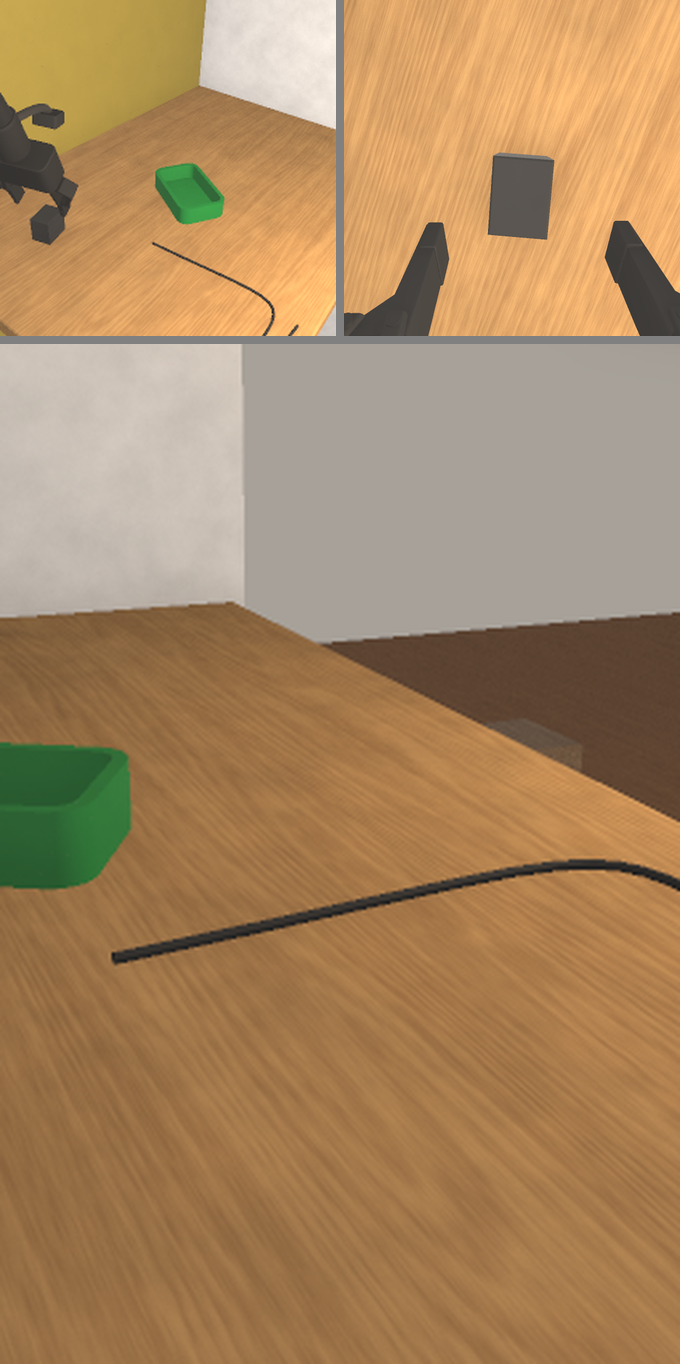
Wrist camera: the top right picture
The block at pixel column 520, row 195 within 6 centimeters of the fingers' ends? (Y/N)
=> Y
